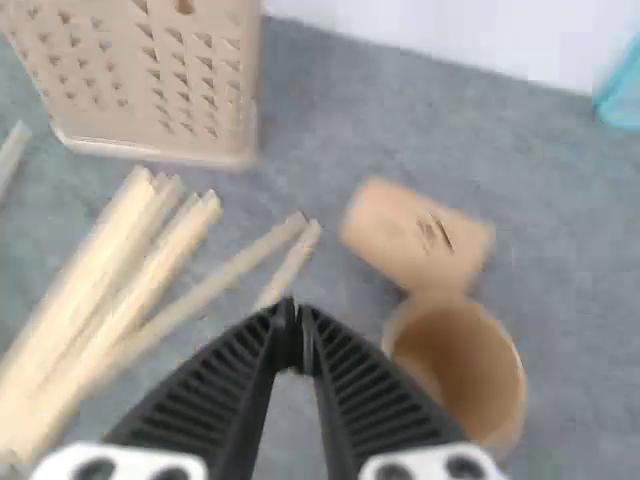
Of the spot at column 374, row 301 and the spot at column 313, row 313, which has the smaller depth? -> The spot at column 313, row 313, it seems.
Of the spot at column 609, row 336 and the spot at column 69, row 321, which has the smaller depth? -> The spot at column 69, row 321, it seems.
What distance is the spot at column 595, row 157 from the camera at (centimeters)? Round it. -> Looks like 40 cm.
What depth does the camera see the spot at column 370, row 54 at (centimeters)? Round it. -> That's 41 cm.
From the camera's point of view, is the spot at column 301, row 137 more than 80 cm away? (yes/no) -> no
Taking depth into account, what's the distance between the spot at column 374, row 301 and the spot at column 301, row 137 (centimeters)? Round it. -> Straight line: 14 cm.
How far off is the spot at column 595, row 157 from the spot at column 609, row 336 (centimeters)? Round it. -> approx 16 cm
